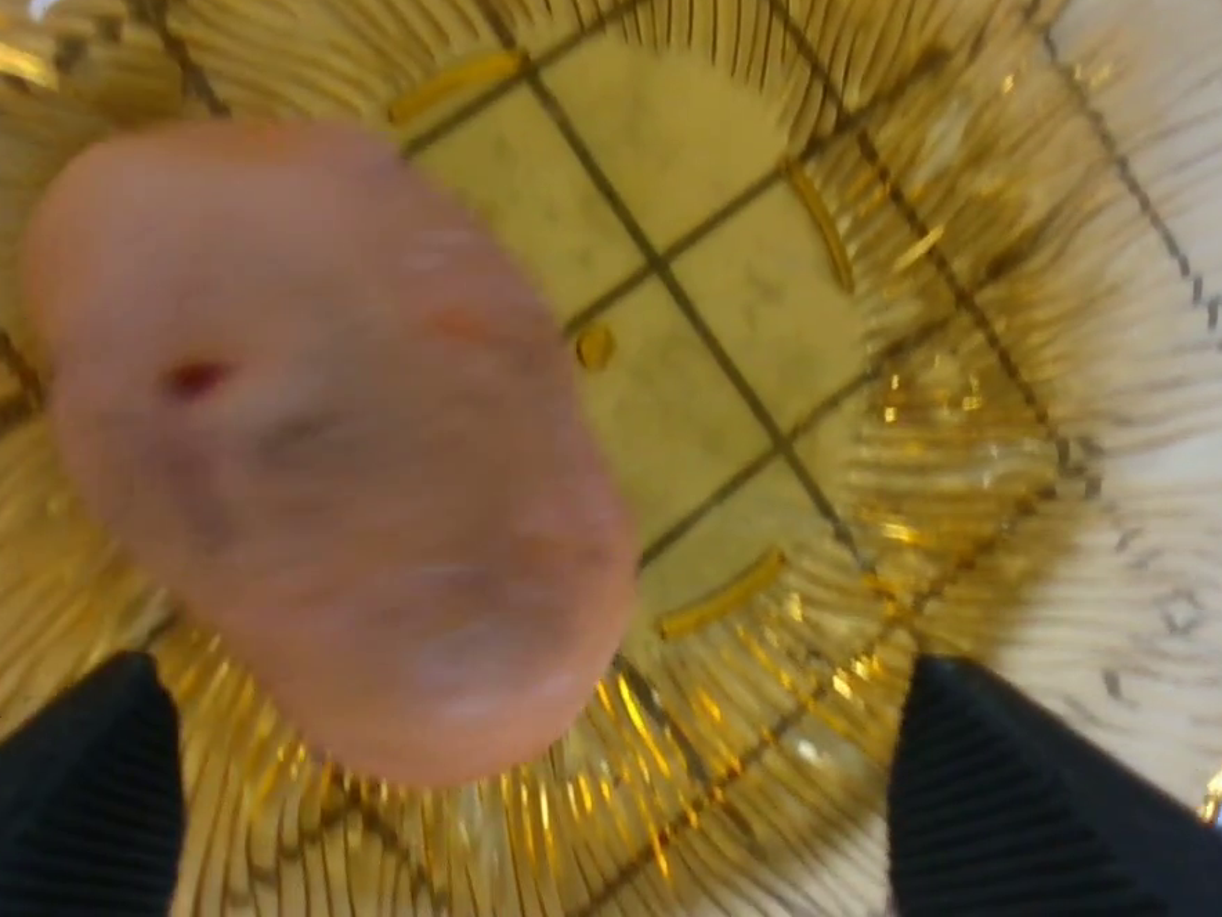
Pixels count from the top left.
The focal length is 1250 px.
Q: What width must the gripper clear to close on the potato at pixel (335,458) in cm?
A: 5.8 cm.
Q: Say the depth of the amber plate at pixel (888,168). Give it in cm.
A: 23.5 cm.
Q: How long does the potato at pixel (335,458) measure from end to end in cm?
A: 9.0 cm.
